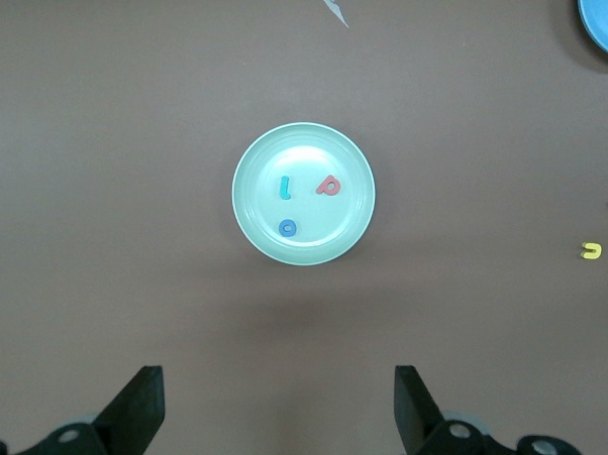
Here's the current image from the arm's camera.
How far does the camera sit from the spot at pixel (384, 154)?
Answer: 55cm
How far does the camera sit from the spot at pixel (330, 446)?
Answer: 62cm
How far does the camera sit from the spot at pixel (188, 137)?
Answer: 56cm
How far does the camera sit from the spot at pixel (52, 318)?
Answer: 60cm
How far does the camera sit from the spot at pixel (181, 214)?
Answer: 57cm
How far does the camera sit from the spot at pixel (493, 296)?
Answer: 58cm
